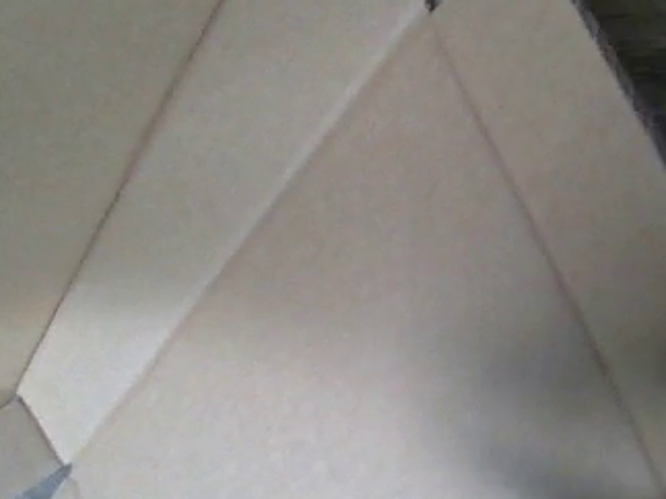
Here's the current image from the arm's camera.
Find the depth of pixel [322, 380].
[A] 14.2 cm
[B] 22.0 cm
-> [A] 14.2 cm
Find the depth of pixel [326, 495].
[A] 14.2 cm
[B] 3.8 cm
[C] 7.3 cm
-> [A] 14.2 cm
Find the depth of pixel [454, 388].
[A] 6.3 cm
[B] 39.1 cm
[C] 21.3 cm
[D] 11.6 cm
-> [D] 11.6 cm
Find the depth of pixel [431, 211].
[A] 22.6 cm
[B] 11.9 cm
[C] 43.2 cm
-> [B] 11.9 cm
